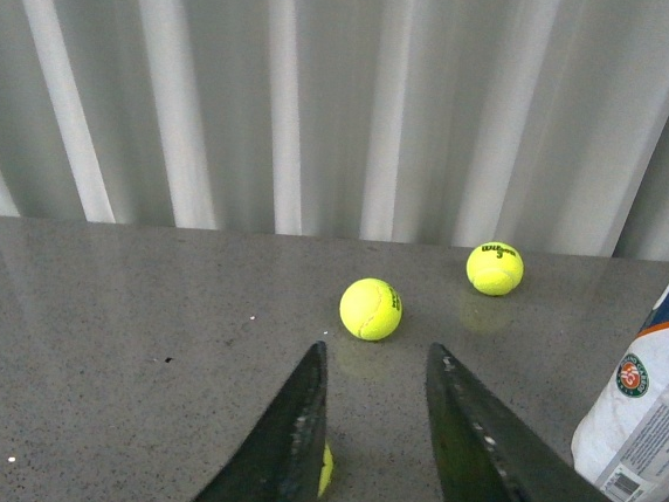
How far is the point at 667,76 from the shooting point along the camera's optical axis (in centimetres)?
57.7

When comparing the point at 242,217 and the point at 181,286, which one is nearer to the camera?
the point at 181,286

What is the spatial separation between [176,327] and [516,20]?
1.765 ft

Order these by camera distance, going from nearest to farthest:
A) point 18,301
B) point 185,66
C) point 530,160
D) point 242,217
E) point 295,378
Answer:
point 295,378, point 18,301, point 185,66, point 530,160, point 242,217

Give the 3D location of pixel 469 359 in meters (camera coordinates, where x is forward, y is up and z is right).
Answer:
(0.500, -0.117, 0.145)

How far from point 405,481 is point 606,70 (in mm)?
549

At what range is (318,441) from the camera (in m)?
0.080

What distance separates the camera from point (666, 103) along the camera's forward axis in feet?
1.942

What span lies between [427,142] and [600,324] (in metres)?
0.320

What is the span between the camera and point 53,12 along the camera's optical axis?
550 millimetres

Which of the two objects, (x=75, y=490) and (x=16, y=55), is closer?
(x=75, y=490)

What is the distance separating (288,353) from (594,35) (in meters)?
0.528

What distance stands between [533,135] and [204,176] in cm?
46.1

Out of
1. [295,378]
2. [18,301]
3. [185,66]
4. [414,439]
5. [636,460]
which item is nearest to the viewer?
[295,378]

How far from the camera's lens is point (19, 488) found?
1.132ft

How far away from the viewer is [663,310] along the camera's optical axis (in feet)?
1.007

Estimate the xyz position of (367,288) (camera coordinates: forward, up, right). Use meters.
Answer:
(0.498, -0.040, 0.035)

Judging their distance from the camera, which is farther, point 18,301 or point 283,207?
point 283,207

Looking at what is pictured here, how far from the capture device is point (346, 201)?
0.708m

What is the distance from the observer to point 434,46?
1.900 feet

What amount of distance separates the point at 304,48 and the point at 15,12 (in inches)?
14.29

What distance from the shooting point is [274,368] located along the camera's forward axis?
1.543 feet

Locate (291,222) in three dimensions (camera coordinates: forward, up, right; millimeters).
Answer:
(717, 43, -66)
